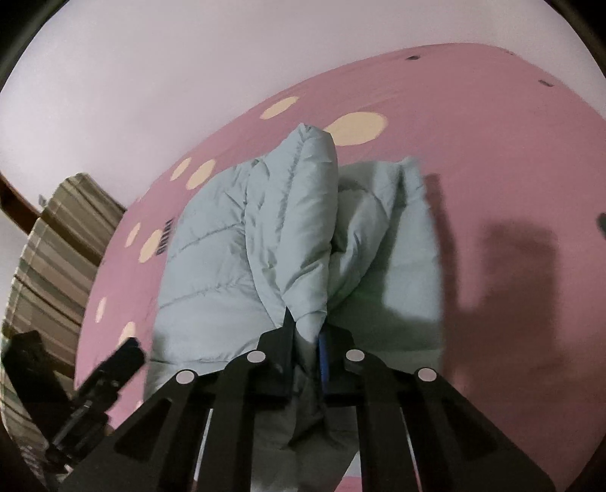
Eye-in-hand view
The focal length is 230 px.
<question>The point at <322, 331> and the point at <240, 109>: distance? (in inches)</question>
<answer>31.4 inches.</answer>
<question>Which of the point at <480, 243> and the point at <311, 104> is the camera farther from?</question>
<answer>The point at <311, 104>.</answer>
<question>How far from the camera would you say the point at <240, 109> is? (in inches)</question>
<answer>25.4 inches.</answer>
